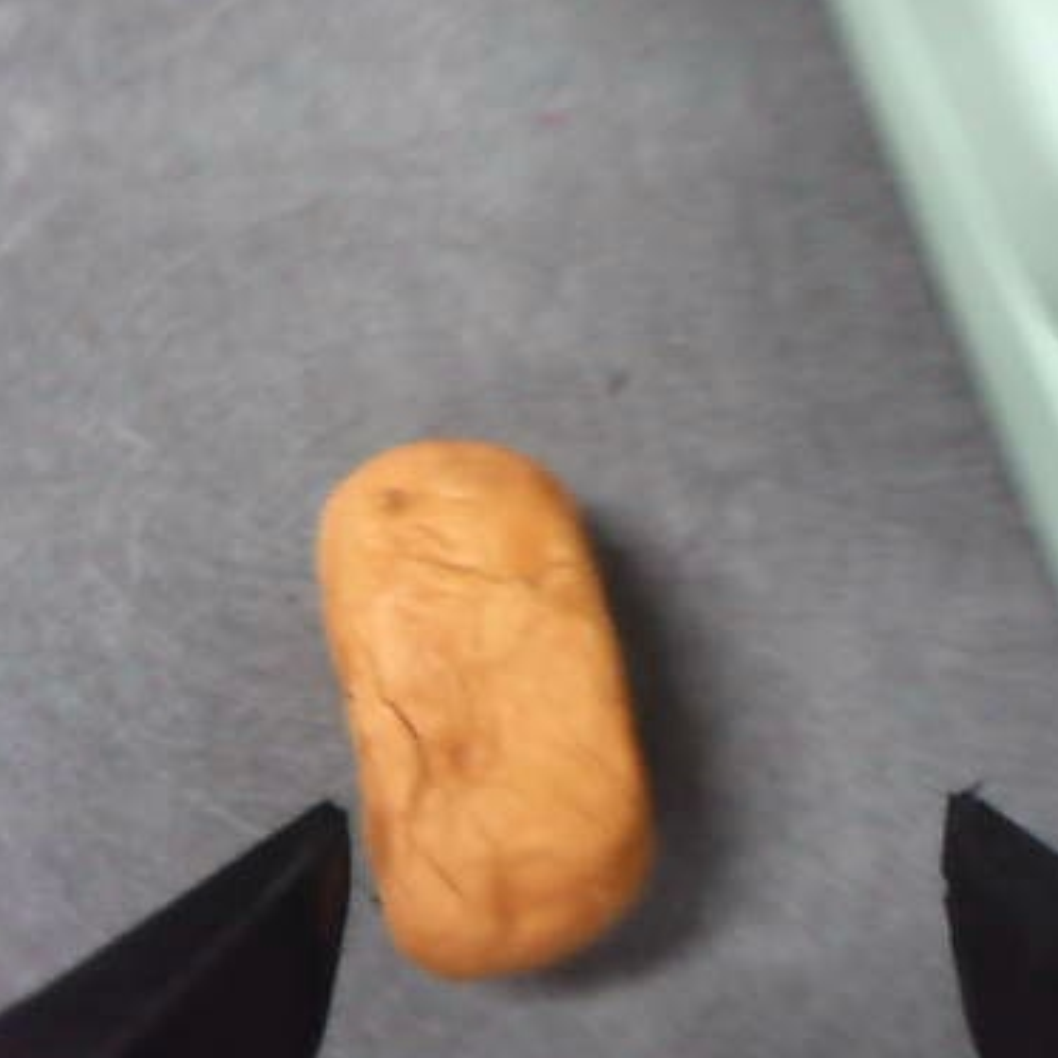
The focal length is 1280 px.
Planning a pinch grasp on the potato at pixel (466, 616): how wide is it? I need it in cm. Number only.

4.3

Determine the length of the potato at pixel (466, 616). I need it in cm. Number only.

8.8

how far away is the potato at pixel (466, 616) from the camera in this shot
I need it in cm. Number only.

20.6

